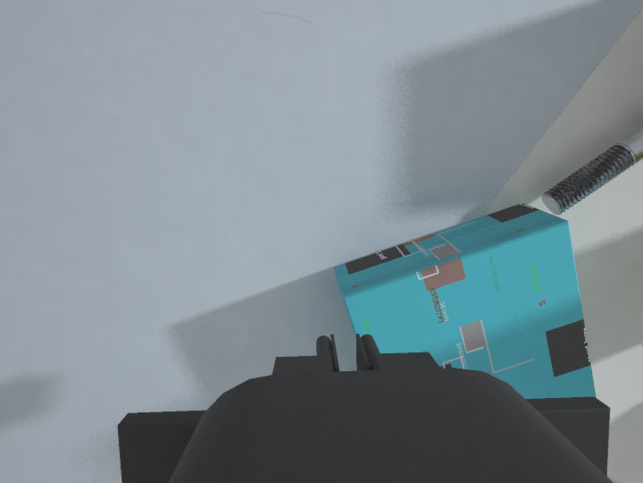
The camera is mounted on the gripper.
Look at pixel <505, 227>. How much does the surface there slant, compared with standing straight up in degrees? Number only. 0
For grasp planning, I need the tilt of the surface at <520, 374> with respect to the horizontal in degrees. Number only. 0
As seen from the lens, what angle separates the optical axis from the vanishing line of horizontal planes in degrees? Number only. 73
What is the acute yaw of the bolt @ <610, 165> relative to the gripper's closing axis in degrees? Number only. 35
